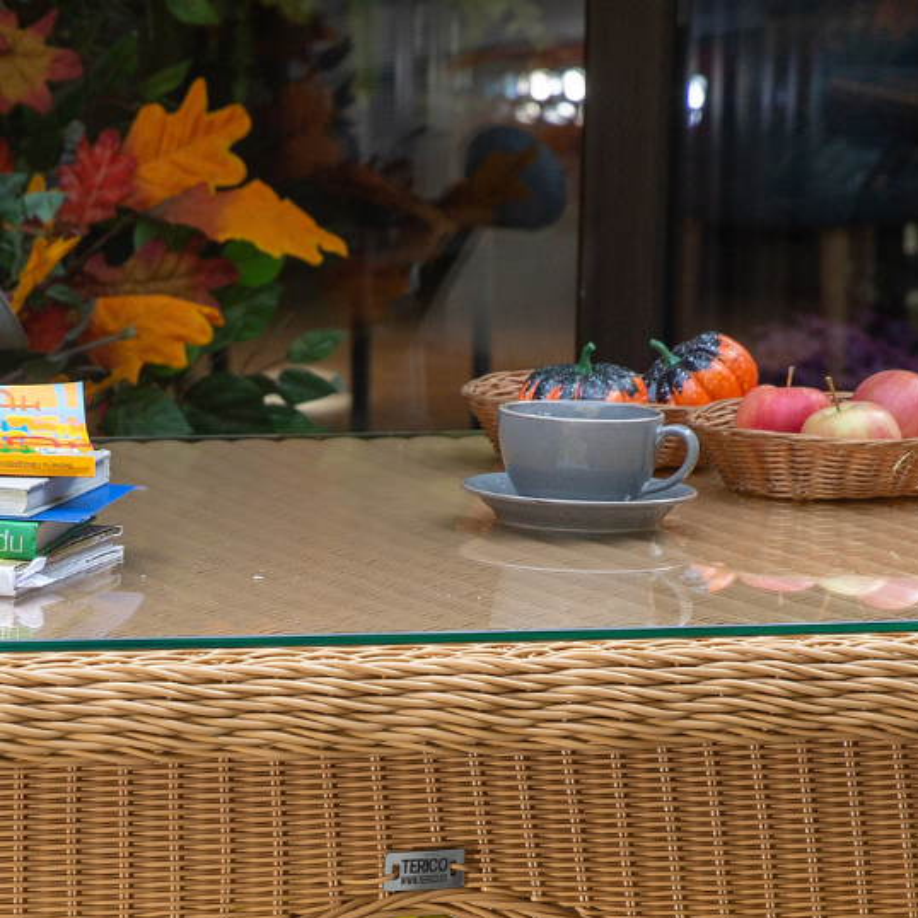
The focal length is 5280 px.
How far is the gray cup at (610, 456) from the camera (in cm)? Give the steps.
Edges: (500, 450), (699, 450)
Physical size ≈ 18.2 cm
Apparent size = 699 − 500 = 199 px
Distance = focal length × physical size / apparent size = 5280 × 18.2 / 199 = 482.9 cm
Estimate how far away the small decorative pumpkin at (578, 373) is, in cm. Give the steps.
Edges: (519, 391), (648, 395)
Physical size ≈ 13.0 cm
Apparent size = √((648 − 519)² + (395 − 391)²) = 129 px
Distance = focal length × physical size / apparent size = 5280 × 13.0 / 129 = 532.1 cm
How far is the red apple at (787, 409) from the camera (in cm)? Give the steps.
Edges: (740, 400), (827, 406)
Physical size ≈ 9.1 cm
Apparent size = √((827 − 740)² + (406 − 400)²) = 87 px
Distance = focal length × physical size / apparent size = 5280 × 9.1 / 87 = 552.3 cm
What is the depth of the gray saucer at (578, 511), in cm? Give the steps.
Edges: (461, 486), (694, 496)
Physical size ≈ 21.4 cm
Apparent size = √((694 − 461)² + (496 − 486)²) = 233 px
Distance = focal length × physical size / apparent size = 5280 × 21.4 / 233 = 484.9 cm
